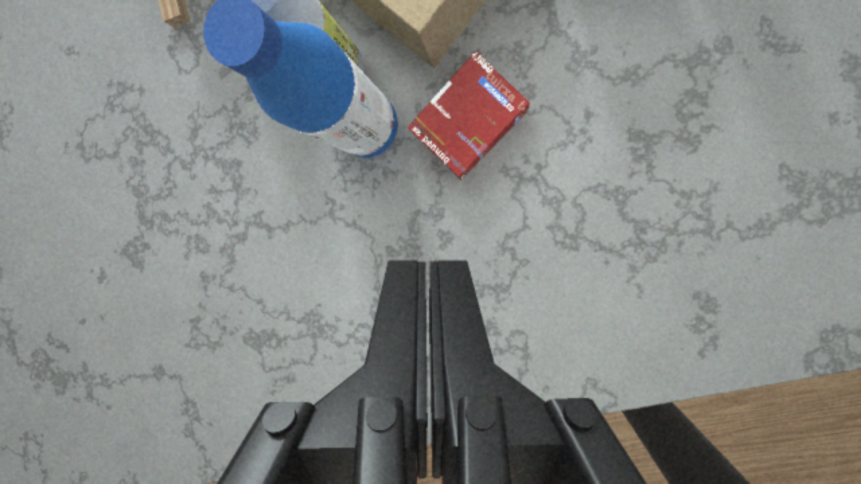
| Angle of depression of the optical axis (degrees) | 79 |
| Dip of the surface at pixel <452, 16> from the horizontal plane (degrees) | 90 |
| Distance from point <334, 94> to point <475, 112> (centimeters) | 11.8 |
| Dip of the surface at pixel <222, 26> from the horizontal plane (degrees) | 0 |
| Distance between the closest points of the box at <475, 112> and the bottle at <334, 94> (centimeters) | 1.5 |
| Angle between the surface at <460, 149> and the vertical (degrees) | 90 |
